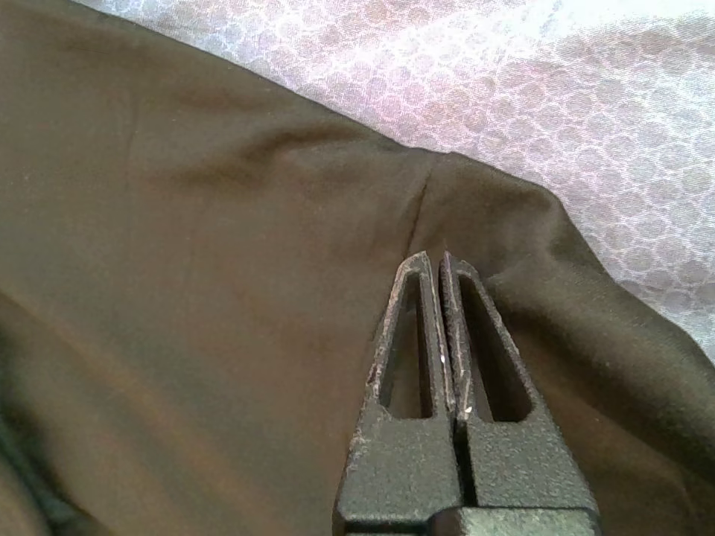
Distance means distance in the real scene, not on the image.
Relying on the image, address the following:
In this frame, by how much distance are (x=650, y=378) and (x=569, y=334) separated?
21 mm

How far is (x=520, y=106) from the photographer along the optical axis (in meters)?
0.132

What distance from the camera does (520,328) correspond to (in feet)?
0.405

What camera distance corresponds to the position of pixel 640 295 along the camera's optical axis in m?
0.126

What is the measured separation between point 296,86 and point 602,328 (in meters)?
0.116

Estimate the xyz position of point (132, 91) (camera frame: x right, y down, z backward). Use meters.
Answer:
(-0.077, -0.061, -0.172)

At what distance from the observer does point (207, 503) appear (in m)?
0.163

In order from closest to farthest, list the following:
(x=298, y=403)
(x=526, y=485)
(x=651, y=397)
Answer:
(x=526, y=485) < (x=651, y=397) < (x=298, y=403)

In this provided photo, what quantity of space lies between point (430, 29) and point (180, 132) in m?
0.087

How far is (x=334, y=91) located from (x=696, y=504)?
0.154m

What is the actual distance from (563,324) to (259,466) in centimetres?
10.3

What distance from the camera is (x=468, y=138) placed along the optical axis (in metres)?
0.138

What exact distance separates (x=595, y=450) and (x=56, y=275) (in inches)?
7.27

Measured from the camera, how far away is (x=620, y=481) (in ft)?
0.396

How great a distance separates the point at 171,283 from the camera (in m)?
0.164

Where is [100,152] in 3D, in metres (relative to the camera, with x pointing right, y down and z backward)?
(-0.089, -0.040, -0.174)

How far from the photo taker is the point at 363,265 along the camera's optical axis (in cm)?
13.8

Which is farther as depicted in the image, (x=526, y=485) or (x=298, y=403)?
(x=298, y=403)

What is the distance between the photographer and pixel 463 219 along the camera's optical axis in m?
0.127

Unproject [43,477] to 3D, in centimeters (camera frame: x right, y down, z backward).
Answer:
(-12.5, 8.4, -20.2)

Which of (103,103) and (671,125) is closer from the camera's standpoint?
(671,125)

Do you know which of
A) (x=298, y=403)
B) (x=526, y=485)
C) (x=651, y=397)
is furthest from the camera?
(x=298, y=403)

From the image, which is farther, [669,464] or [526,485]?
[669,464]
